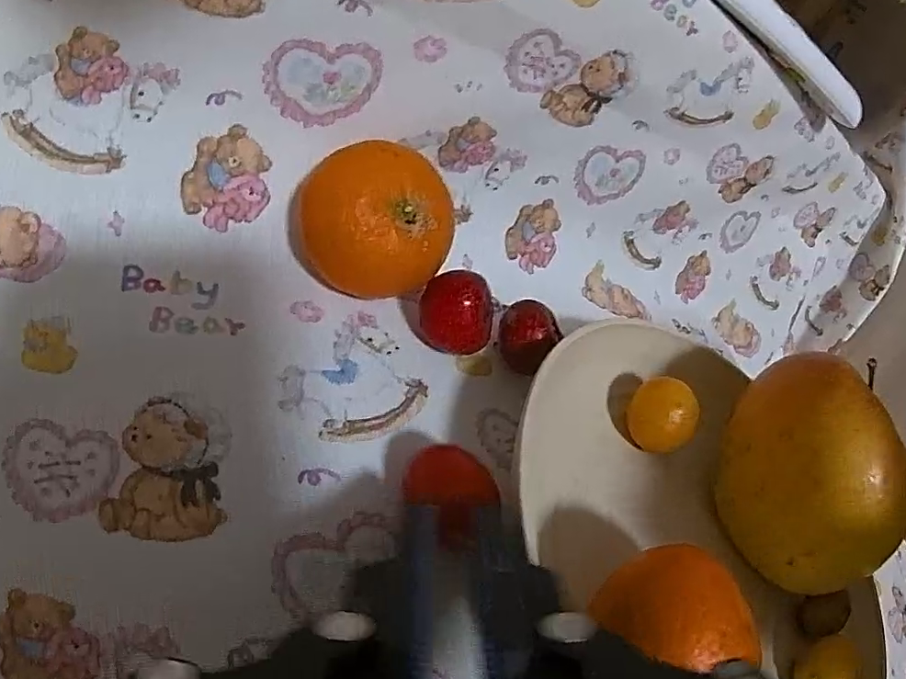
The width across the small red fruit at column 455, row 311 works out to 2.3 cm.
Taking depth into account, the plate at column 597, row 497 and the small red fruit at column 455, row 311 are 7.4 cm apart.
